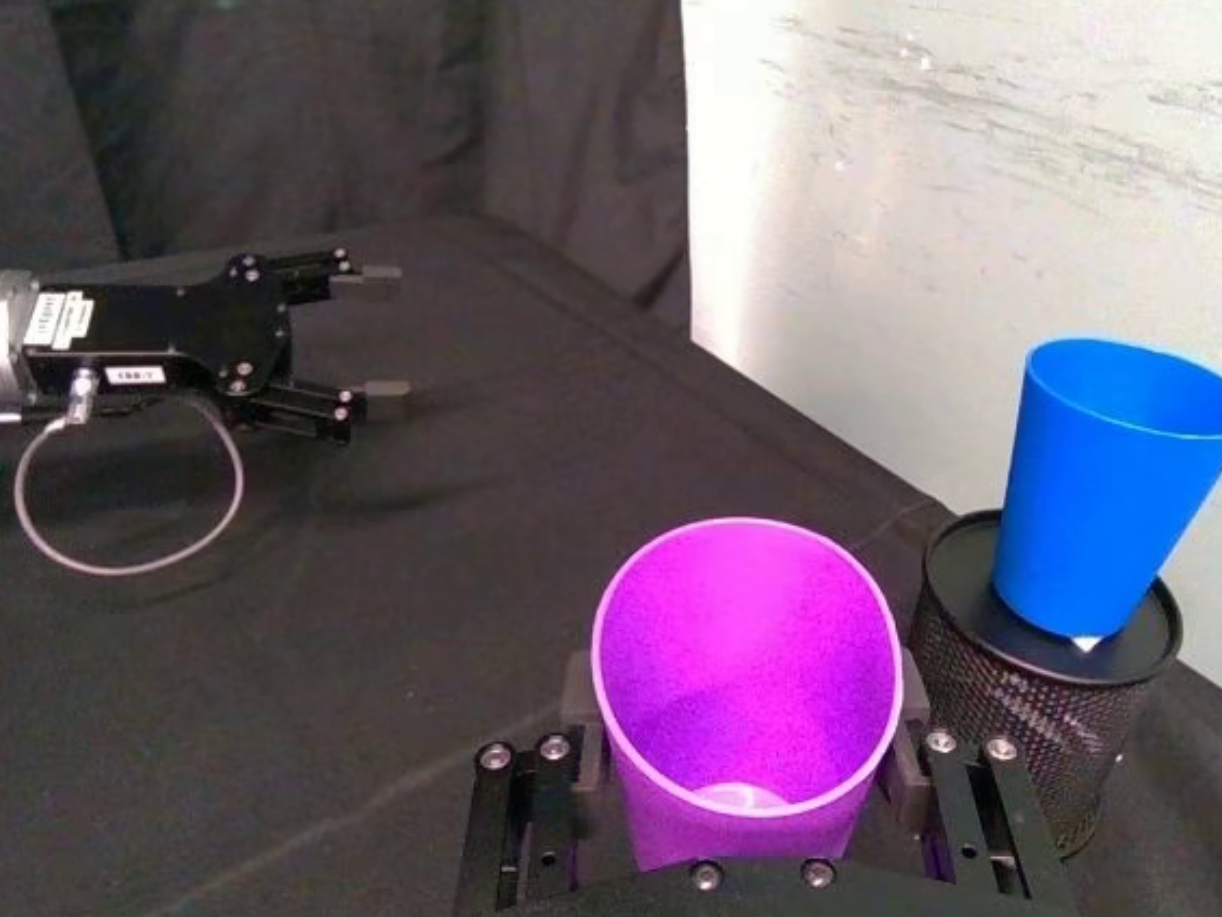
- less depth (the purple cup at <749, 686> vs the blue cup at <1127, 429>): The purple cup.
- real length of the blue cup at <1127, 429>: 9.6 centimeters.
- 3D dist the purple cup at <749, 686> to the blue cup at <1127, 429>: 12.9 centimeters.
